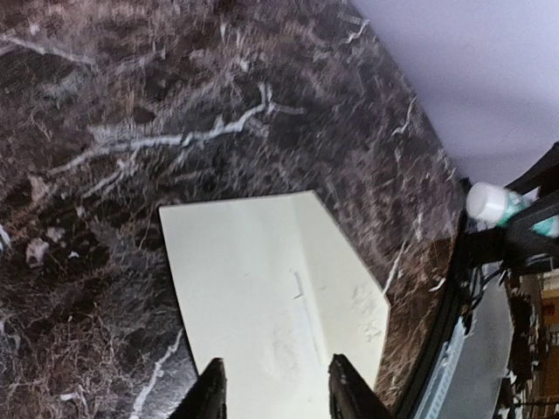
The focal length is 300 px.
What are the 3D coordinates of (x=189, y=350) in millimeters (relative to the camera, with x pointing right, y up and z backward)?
(-51, -86, -166)

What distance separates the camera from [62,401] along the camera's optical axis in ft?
0.369

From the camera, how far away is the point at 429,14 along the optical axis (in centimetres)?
44.8

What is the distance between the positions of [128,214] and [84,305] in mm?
60

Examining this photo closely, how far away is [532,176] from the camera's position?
0.487 feet

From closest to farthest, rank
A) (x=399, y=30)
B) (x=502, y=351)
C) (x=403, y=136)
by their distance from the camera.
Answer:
(x=403, y=136), (x=399, y=30), (x=502, y=351)

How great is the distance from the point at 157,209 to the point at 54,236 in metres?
0.067

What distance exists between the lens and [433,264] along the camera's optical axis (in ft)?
1.250

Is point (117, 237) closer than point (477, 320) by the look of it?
Yes

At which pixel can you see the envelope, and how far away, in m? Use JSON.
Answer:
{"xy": [262, 279], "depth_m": 0.209}

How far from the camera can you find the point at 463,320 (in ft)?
1.364

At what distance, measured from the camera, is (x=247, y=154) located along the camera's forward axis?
0.754 ft

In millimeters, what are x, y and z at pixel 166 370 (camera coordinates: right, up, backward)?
(-63, -95, -154)

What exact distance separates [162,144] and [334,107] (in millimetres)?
208

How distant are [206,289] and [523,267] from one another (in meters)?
0.475

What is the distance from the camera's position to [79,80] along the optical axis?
0.526 ft

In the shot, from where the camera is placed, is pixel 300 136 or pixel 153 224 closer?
pixel 153 224

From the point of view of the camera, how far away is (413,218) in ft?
1.210
